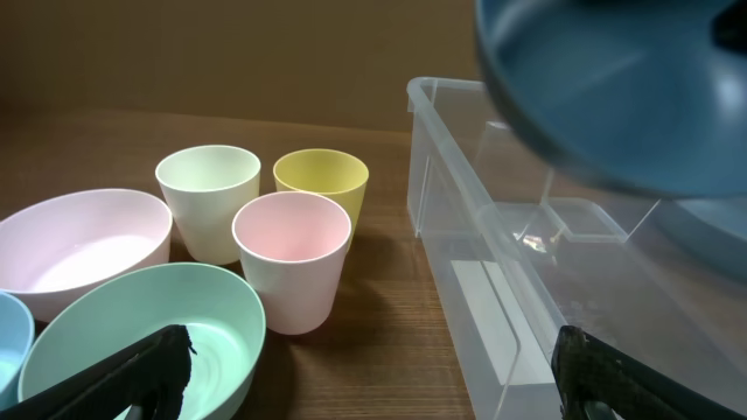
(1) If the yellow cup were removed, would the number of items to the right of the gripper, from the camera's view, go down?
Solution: no
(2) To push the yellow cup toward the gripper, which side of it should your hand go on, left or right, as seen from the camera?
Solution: left
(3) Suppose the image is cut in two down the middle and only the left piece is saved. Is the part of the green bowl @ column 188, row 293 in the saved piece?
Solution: yes
